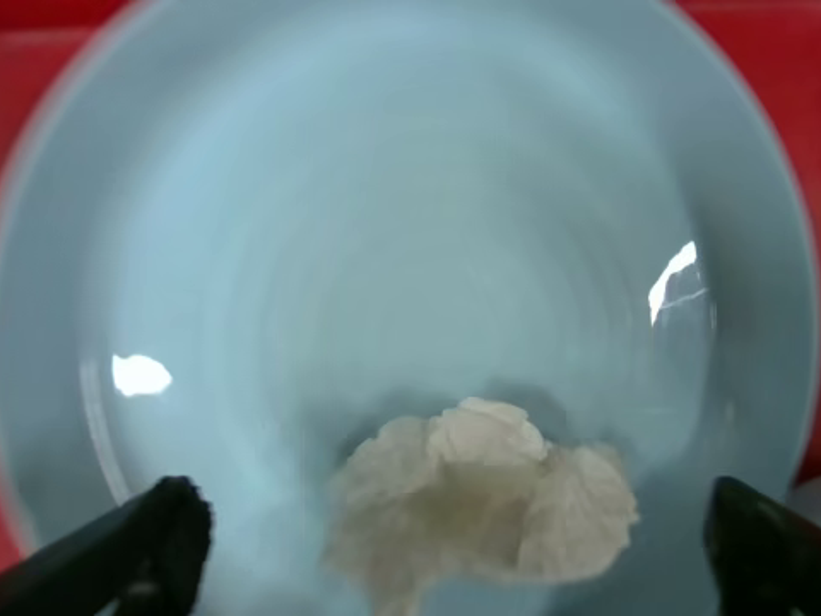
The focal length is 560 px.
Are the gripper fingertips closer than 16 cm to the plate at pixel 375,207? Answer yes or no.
Yes.
